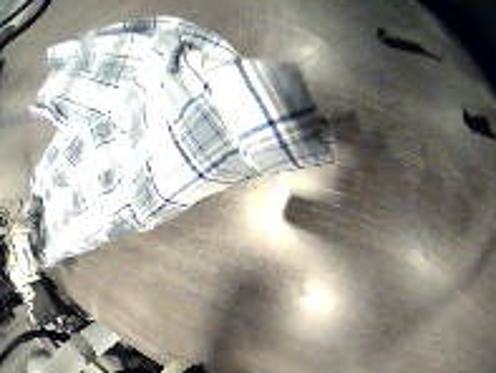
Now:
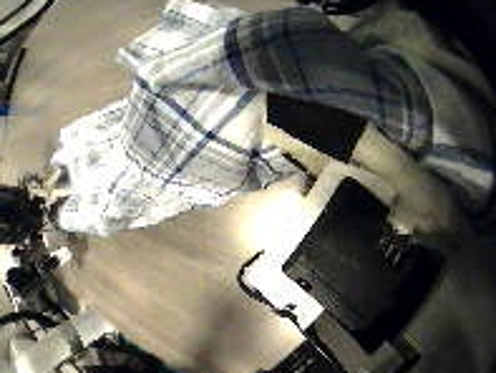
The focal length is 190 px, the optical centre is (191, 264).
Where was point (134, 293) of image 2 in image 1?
[137, 311]
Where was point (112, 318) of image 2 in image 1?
[117, 329]
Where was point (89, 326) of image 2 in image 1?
[100, 337]
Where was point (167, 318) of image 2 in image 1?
[173, 336]
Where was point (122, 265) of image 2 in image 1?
[121, 284]
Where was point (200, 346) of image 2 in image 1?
[209, 362]
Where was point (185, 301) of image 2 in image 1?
[189, 321]
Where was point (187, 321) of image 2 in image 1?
[194, 339]
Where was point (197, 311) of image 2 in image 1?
[203, 331]
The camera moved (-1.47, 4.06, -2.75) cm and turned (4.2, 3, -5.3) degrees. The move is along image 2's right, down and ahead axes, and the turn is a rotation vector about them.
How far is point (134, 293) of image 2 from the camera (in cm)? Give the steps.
Match in image 1: (137, 311)
Lens distortion: small
With the camera's turn undone = (137, 311) rotated by (-4.2, -3, 5.3) degrees = (120, 321)
Disparity in y = 321 - 293 = 28 px
Pixels from centre = 321 - 264 = 57 px
Depth = (focal length × move down - pixels from centre × move ahead) / disparity = (190 × 4.06 - 57 × (-2.75)) / 28 = (771.4 - (-156.75)) / 28 = 928.15 / 28 = 33.1 cm
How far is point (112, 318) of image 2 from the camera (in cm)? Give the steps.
Match in image 1: (117, 329)
Lens distortion: too large to triangulate
Estimated depth ≈ 40.6 cm
